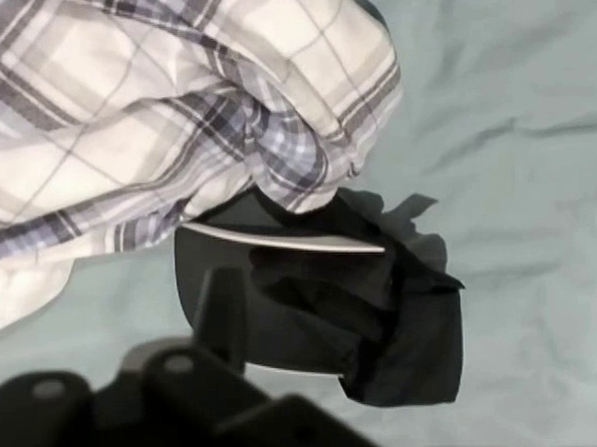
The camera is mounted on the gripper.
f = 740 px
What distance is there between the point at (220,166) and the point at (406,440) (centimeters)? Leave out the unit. 33.1
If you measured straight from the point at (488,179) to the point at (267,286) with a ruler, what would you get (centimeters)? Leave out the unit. 16.8
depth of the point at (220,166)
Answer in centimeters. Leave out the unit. 43.0
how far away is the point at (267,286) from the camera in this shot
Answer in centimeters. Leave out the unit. 51.3
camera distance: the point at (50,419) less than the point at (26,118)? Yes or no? yes
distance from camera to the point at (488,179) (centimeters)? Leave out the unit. 49.7
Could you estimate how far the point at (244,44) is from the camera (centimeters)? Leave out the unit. 35.3
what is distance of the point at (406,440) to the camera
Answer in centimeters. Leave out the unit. 63.3
